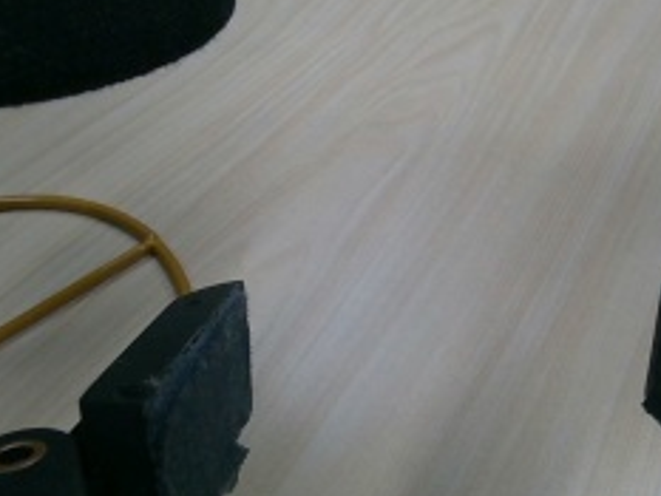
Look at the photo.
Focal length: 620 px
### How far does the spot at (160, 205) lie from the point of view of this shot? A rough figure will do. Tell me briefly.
It's 27 centimetres away.

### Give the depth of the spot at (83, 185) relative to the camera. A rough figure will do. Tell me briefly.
Looks like 28 centimetres.

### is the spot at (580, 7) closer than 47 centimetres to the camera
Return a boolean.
true

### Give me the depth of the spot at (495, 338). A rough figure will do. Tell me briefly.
Approximately 22 centimetres.

